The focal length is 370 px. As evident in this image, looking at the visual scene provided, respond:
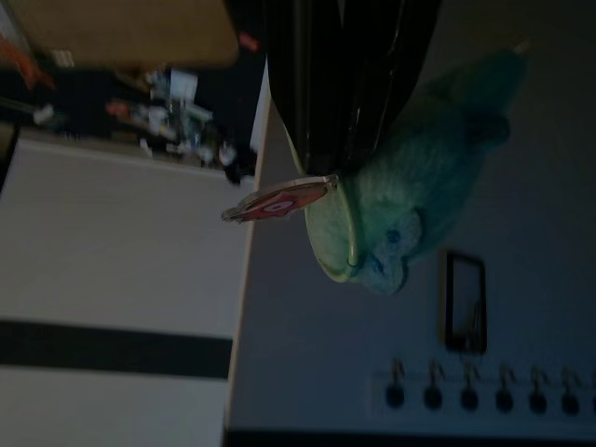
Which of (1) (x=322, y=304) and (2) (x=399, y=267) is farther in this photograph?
(1) (x=322, y=304)

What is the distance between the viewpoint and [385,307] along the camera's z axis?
0.38 meters

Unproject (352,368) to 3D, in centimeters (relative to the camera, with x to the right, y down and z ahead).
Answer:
(5.4, 13.1, 35.8)

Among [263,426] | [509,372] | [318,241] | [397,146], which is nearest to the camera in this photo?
[397,146]

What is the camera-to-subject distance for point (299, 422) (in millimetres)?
333

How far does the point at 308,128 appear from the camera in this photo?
0.274 ft

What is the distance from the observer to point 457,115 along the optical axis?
0.322ft

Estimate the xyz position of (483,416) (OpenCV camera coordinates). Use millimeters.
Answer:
(192, 190, 381)

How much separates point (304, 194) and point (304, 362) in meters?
0.27

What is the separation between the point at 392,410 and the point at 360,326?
0.08m

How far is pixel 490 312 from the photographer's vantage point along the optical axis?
0.42 m

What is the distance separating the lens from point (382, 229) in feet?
0.34

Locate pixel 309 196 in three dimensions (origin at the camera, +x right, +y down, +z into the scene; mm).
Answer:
(4, -10, 115)

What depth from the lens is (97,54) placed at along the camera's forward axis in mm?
355

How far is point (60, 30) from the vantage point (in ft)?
1.08

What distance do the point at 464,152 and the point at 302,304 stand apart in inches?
11.05

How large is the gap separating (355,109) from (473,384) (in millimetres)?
398

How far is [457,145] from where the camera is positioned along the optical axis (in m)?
0.10

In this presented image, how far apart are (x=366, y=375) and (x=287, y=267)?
0.13 metres

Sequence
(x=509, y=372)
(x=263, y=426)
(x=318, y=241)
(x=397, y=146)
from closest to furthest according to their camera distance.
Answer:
(x=397, y=146), (x=318, y=241), (x=263, y=426), (x=509, y=372)

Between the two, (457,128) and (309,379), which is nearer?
(457,128)

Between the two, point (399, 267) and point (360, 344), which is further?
point (360, 344)

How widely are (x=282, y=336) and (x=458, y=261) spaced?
216 millimetres
